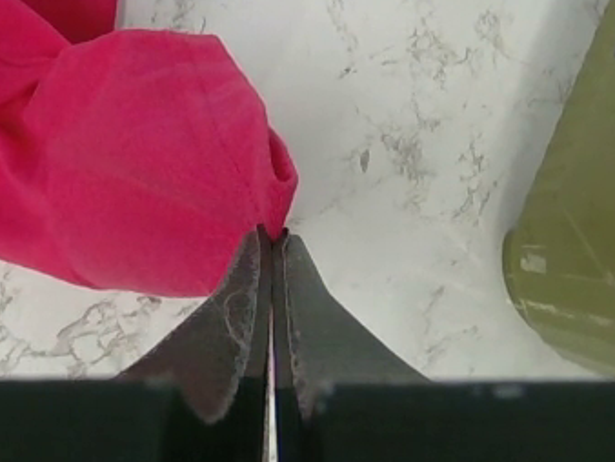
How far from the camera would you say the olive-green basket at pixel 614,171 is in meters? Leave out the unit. 0.341
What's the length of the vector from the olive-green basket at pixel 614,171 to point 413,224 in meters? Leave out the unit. 0.129
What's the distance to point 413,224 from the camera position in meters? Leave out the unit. 0.439
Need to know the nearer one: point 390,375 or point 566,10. point 390,375
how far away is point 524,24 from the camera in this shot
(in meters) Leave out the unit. 0.458
